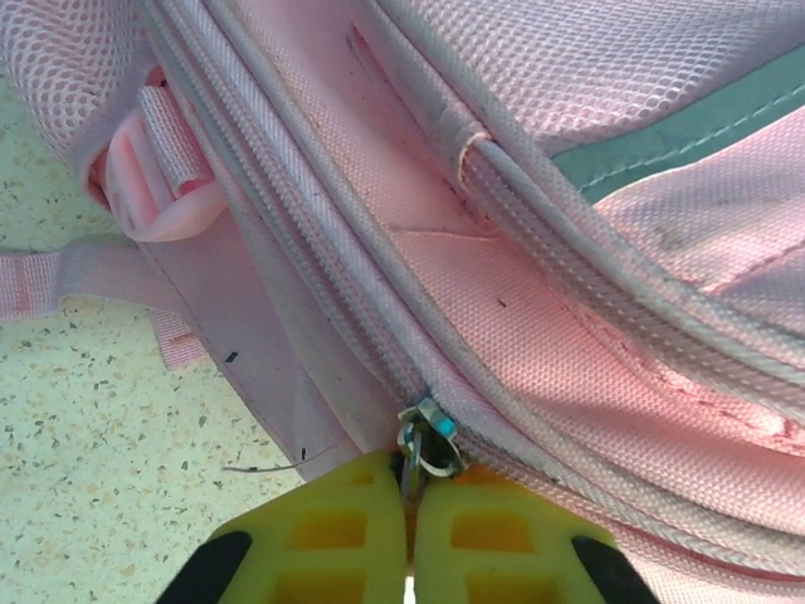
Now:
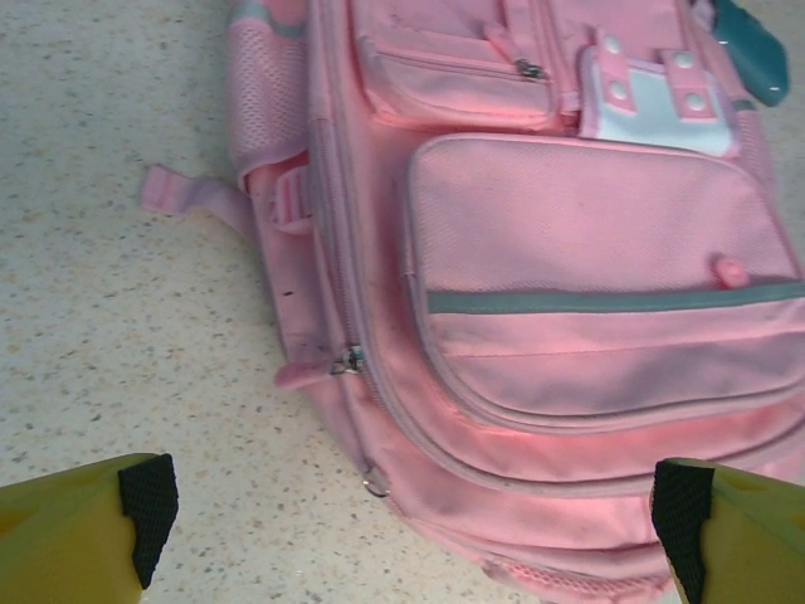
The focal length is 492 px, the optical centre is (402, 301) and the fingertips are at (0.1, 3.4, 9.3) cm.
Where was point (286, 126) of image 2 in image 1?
[108, 63]
